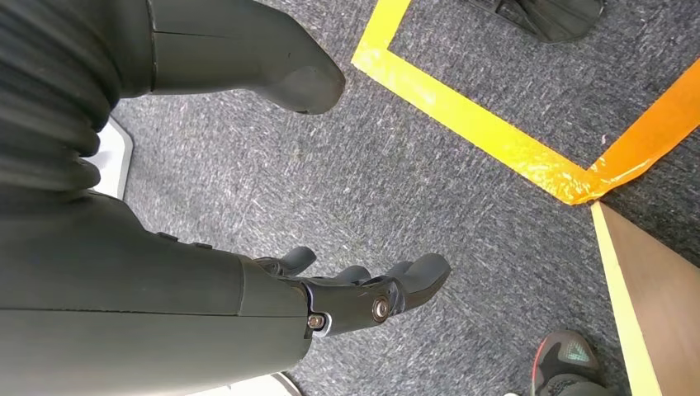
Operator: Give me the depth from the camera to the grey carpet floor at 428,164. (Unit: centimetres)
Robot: Estimated at 70.1 centimetres.
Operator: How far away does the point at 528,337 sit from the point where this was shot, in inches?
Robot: The camera is 26.2 inches from the point at 528,337.
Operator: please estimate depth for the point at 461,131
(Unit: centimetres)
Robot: The point at 461,131 sits about 65.4 centimetres away.
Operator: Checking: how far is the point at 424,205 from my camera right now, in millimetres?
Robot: Roughly 726 millimetres from the viewpoint.
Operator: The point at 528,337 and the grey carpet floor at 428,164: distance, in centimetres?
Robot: roughly 36.4 centimetres
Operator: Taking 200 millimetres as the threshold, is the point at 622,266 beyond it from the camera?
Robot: Yes
